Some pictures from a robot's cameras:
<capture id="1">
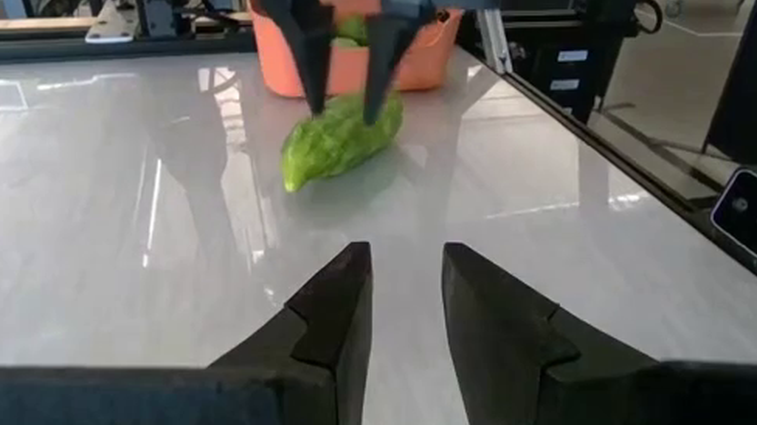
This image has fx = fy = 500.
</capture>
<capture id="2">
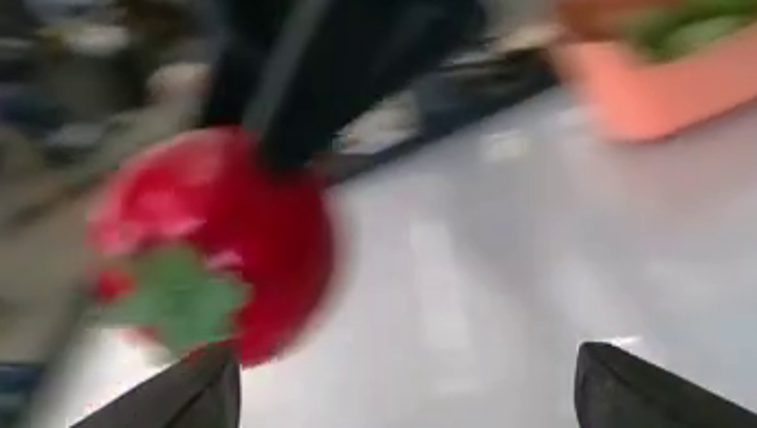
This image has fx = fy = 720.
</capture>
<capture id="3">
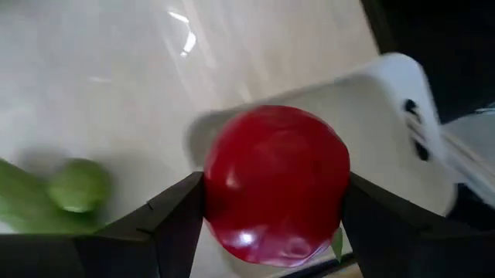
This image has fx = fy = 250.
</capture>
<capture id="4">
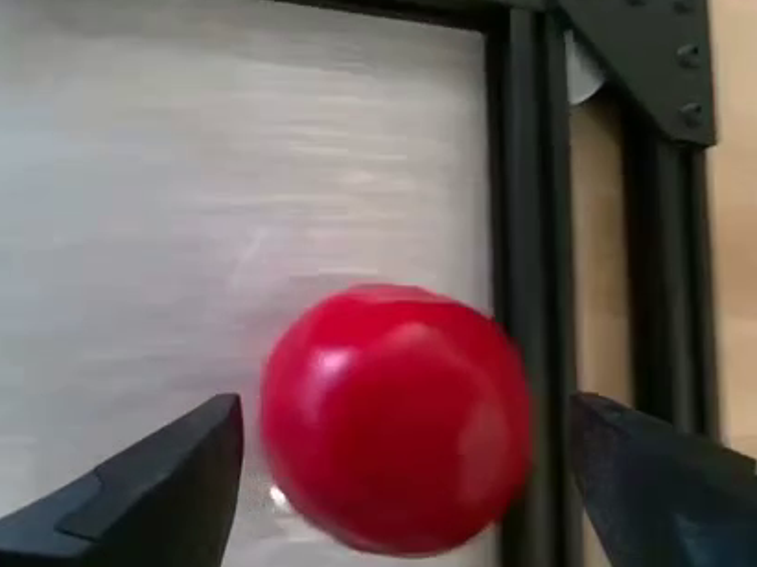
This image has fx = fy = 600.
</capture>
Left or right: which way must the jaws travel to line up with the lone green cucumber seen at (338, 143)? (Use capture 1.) left
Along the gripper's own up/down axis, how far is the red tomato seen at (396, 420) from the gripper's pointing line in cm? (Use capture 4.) down by 1 centimetre
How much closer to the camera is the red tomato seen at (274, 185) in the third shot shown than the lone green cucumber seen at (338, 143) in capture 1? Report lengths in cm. 26 centimetres
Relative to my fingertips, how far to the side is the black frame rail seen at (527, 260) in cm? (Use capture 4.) right by 4 centimetres
